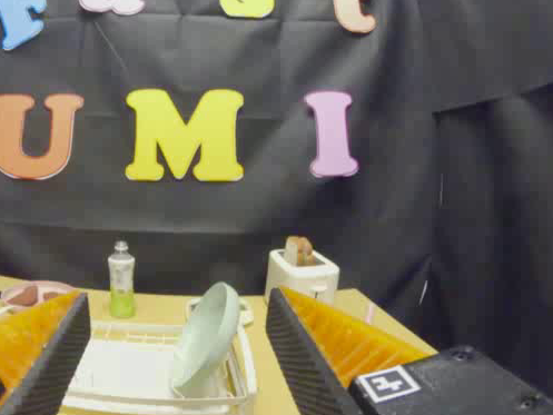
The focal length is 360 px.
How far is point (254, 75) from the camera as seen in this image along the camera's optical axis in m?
1.046

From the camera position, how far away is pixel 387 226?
1.198 metres

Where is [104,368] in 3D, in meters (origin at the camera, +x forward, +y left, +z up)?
(0.499, 0.262, -0.328)

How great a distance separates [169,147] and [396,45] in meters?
0.921

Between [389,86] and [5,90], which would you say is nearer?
[5,90]

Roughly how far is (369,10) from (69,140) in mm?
1188

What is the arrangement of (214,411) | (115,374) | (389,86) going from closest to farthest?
(214,411) → (115,374) → (389,86)

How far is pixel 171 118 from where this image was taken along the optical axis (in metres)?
0.987

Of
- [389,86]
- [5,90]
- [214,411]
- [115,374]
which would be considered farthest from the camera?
[389,86]

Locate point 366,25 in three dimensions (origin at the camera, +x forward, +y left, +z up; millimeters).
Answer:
(1128, -375, 730)

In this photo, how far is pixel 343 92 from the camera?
3.694 ft

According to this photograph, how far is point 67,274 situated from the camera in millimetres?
931

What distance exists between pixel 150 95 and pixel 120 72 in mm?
125

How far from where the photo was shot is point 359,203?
1.183 m

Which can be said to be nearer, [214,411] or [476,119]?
[214,411]

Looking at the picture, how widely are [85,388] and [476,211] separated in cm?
106.9

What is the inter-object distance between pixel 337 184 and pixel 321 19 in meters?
0.651

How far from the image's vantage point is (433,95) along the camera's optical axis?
3.713 feet

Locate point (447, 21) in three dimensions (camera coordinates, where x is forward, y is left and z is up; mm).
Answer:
(969, -647, 669)

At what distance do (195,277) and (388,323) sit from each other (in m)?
0.581

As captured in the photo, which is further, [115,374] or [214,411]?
[115,374]

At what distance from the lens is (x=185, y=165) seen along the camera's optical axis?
3.324 feet

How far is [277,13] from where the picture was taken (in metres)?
1.050
